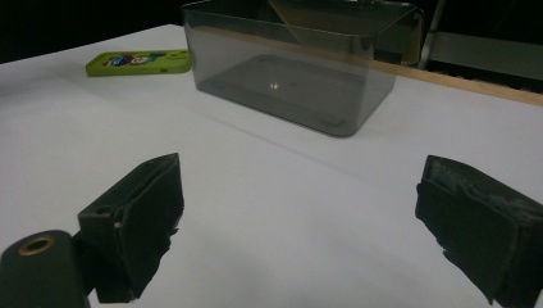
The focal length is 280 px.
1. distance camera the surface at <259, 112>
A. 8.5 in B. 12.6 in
B. 12.6 in
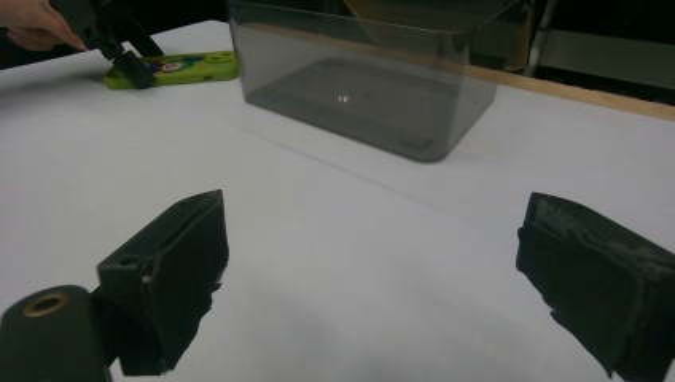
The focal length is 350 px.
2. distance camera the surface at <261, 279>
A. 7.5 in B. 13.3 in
A. 7.5 in
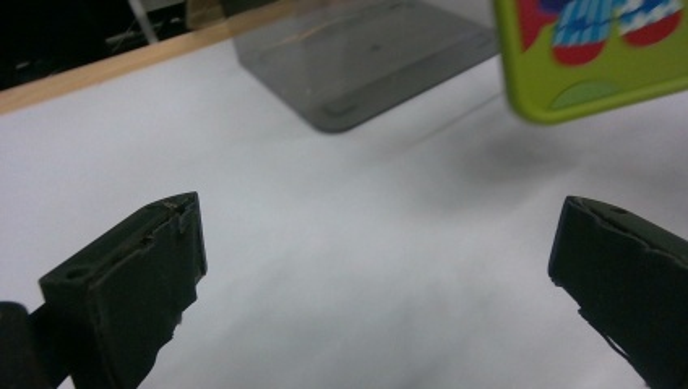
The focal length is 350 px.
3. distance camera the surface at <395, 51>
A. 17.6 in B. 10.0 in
B. 10.0 in
